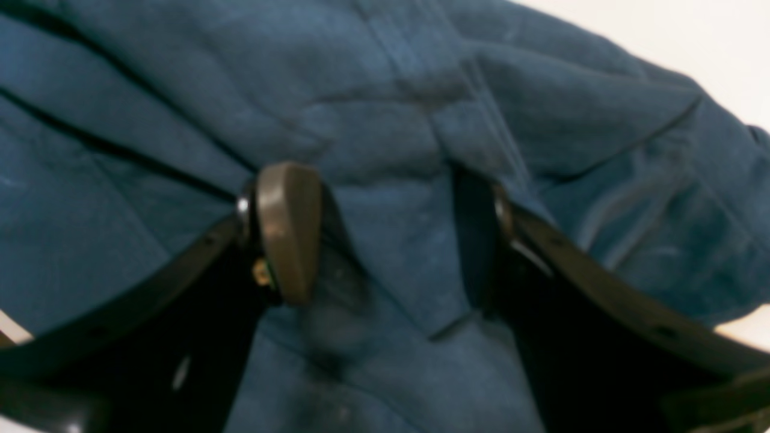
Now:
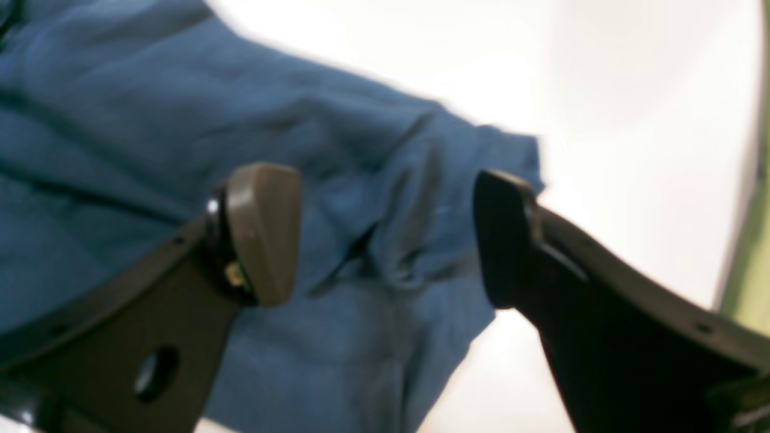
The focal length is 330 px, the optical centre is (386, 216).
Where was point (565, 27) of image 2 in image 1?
out of view
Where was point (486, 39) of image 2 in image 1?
out of view
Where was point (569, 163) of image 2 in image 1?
out of view
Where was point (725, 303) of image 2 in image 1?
out of view
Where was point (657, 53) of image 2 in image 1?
out of view
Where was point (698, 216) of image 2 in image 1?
out of view
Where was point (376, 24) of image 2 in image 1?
out of view
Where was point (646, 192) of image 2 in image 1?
out of view
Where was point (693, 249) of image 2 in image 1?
out of view
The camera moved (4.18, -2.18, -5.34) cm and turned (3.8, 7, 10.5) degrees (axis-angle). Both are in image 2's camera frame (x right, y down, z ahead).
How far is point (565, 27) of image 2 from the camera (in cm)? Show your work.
In image 1: out of view, so can't triangulate
Depth by eye ≈ 18.5 cm
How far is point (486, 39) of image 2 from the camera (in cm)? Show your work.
In image 1: out of view, so can't triangulate
Depth by eye ≈ 18.0 cm
